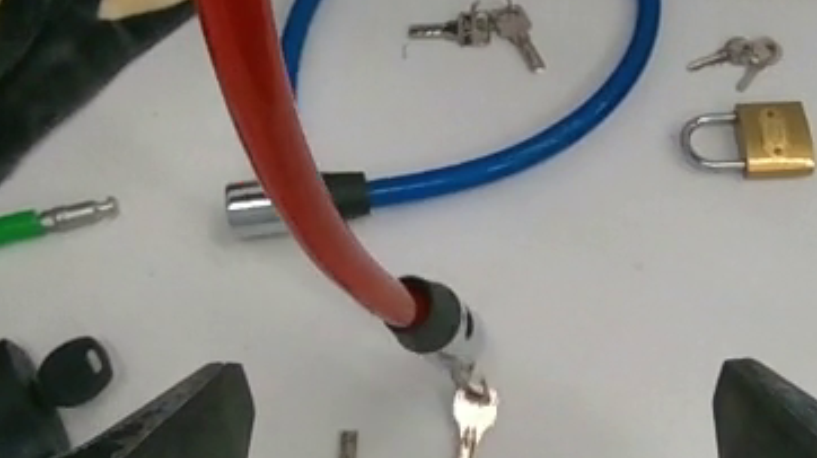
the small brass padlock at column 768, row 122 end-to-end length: 59 millimetres
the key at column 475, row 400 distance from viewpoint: 396 millimetres
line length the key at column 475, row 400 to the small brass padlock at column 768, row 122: 185 millimetres
